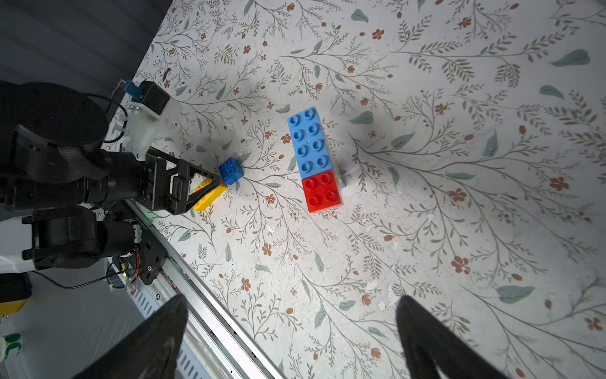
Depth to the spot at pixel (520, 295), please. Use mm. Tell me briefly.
225 mm, roughly.
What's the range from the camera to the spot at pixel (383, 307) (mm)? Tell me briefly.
Roughly 267 mm from the viewpoint.
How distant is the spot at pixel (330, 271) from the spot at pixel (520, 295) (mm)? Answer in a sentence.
I'd say 202 mm.
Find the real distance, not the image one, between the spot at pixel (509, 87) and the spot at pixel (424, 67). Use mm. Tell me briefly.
Close to 98 mm.
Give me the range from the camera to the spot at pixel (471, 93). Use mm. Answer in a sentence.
It's 269 mm away.
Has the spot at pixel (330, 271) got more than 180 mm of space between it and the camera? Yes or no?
yes
